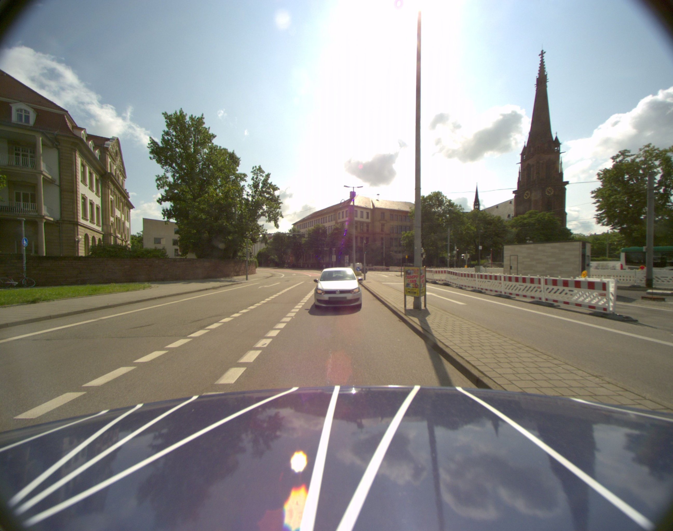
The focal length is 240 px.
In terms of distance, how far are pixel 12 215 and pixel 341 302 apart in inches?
1330

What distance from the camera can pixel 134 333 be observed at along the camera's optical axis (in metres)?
6.30

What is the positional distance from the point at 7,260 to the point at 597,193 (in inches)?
2903

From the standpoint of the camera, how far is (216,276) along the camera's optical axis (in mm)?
28427

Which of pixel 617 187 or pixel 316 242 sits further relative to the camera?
pixel 316 242

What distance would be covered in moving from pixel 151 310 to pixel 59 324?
2512 mm

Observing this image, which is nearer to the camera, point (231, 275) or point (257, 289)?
point (257, 289)

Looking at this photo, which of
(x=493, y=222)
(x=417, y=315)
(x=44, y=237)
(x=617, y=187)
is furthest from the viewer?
(x=493, y=222)

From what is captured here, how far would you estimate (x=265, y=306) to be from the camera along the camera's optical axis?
997 cm

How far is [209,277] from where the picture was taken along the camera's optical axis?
1078 inches

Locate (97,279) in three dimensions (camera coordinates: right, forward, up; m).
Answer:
(-19.26, 18.94, -0.95)

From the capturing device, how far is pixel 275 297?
12667 millimetres

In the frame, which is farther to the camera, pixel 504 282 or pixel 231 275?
pixel 231 275

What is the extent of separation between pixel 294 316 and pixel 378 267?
50809 millimetres

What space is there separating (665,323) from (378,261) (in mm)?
60796

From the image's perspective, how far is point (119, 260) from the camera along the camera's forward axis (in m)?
20.0

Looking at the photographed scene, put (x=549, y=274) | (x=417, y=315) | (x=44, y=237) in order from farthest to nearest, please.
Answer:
(x=44, y=237) > (x=549, y=274) > (x=417, y=315)

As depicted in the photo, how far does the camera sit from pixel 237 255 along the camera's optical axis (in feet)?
110

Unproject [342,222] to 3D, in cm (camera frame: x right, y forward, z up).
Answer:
(149, 7581, 1459)

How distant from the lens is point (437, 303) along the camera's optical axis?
9651mm

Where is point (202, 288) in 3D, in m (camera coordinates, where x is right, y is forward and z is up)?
(-9.79, 17.05, -1.48)

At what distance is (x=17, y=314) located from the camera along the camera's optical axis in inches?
326

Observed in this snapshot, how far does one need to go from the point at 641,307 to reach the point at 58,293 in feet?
90.7
